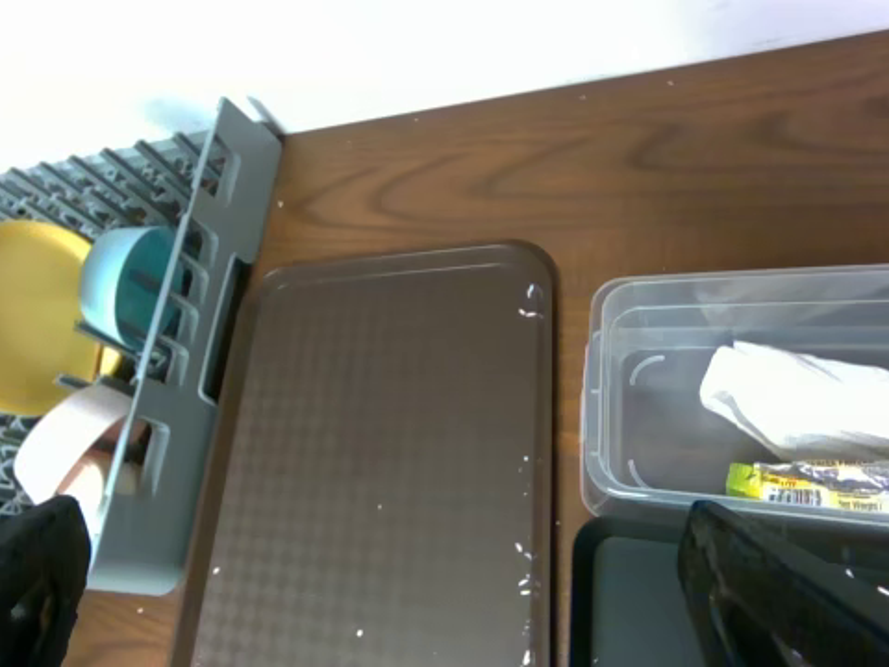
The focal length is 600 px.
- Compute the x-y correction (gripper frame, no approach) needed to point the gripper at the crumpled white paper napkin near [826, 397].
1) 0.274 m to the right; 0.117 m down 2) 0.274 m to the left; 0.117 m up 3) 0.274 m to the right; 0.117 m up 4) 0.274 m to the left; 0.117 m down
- 1
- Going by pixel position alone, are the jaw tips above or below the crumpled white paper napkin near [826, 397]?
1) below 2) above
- 1
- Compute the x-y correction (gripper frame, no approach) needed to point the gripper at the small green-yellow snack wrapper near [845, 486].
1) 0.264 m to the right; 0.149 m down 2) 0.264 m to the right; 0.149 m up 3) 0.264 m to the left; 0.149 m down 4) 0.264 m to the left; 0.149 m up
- 1
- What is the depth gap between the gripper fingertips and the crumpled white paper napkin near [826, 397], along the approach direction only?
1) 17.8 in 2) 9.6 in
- 2
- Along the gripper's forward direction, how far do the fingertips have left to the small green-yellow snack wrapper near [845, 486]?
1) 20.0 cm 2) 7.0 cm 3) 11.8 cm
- 1
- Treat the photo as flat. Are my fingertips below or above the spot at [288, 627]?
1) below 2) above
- 2
